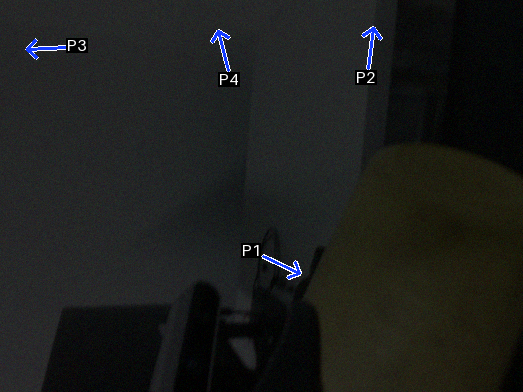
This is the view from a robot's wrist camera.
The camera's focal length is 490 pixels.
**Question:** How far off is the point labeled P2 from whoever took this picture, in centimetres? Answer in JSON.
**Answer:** {"result_cm": 69.4}

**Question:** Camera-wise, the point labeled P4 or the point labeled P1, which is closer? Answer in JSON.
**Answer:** {"result": "point labeled P1"}

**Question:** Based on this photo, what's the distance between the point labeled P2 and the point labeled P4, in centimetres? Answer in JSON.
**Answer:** {"result_cm": 61.3}

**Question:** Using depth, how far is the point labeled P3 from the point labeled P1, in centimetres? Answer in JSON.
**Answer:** {"result_cm": 87.5}

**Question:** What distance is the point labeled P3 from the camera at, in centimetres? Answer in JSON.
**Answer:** {"result_cm": 122.6}

